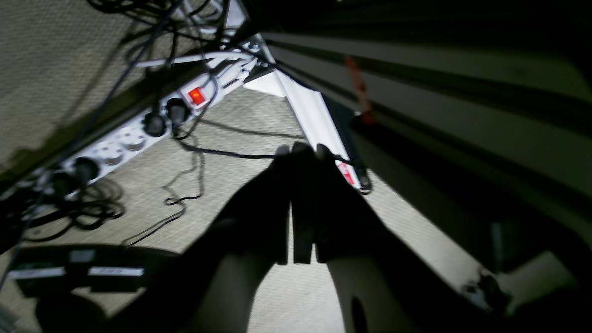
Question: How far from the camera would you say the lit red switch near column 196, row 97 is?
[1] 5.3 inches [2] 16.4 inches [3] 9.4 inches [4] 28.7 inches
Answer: 2

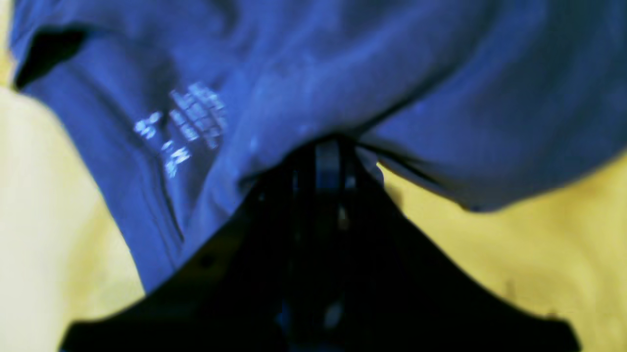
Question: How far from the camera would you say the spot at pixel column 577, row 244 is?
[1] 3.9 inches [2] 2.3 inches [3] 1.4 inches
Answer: 1

